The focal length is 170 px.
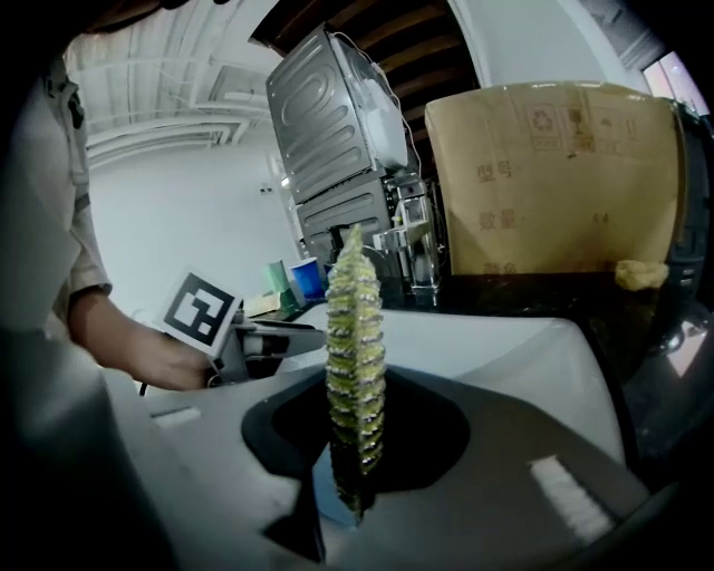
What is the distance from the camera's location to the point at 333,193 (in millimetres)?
649

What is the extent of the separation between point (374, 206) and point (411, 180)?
0.39 m

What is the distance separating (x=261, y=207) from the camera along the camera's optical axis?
6.311ft

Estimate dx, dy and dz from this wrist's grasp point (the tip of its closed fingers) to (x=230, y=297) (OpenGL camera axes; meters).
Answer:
(-0.113, 0.036, -0.026)

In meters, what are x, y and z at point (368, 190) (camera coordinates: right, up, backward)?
(0.029, 0.319, -0.563)

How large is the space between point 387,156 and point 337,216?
12.20 inches

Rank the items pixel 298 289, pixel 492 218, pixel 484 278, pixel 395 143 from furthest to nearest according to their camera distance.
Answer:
pixel 395 143 > pixel 298 289 > pixel 484 278 > pixel 492 218

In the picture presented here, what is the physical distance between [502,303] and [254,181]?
261.2 cm

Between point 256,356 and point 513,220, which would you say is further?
point 513,220

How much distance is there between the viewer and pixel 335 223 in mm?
708

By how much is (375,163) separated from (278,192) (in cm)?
212.4

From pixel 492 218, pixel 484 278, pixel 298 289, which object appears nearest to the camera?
pixel 492 218

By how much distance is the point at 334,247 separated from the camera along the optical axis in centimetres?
33.0

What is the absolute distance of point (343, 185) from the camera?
609 millimetres

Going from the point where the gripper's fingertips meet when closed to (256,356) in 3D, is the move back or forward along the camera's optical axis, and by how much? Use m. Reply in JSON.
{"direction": "forward", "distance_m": 0.052}

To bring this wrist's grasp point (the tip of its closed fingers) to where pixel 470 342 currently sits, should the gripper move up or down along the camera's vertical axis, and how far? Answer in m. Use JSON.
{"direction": "down", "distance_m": 0.031}

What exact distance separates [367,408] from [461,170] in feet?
1.00

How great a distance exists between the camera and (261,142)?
176.8cm

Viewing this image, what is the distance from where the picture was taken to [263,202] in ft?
6.36

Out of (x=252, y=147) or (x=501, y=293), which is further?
(x=252, y=147)

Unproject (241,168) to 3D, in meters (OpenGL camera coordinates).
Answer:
(-1.513, 1.402, -1.650)

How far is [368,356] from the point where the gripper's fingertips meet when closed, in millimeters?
42

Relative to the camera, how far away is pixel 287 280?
0.48 m

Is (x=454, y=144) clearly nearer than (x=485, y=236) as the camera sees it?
Yes

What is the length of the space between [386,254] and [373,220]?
14.0 cm

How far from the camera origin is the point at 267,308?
34.8 cm

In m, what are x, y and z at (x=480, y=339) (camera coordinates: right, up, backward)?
(0.157, -0.080, -0.187)
